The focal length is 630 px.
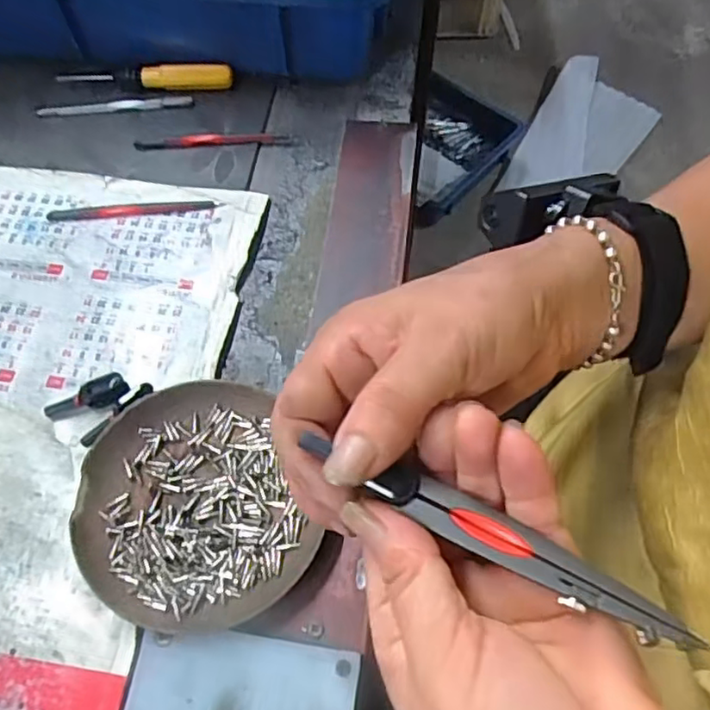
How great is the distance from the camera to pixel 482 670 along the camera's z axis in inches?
6.47

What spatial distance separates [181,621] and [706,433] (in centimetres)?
22.1

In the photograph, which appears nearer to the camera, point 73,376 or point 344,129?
point 73,376

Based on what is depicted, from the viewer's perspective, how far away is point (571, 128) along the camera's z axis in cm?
135.6

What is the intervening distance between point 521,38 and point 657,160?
49.2 cm

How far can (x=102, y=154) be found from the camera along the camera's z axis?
1.387ft

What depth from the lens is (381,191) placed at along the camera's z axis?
39.5 centimetres

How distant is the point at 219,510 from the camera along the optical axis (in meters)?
0.298

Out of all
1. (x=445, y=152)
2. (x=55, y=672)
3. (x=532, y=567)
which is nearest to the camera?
(x=532, y=567)

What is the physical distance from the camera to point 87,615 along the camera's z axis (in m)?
0.281

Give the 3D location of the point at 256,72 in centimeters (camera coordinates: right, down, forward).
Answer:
(-7.1, -20.3, 45.0)

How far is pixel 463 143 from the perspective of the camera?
1274 mm

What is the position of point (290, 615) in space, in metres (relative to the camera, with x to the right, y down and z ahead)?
(-0.029, 0.116, 0.279)

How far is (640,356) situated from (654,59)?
150.8 centimetres

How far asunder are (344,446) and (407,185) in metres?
0.249

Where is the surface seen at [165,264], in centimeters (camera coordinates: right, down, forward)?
(-11.4, -5.5, 37.6)

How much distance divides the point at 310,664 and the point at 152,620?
7.0 centimetres

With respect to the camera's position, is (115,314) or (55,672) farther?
(115,314)

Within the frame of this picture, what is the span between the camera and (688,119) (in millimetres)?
1580

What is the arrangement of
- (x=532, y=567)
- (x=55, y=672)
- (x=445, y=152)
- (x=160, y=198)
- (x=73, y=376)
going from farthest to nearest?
(x=445, y=152), (x=160, y=198), (x=73, y=376), (x=55, y=672), (x=532, y=567)

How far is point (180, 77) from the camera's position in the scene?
0.447m

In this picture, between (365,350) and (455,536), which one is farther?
(365,350)

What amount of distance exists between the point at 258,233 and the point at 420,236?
87.4 centimetres
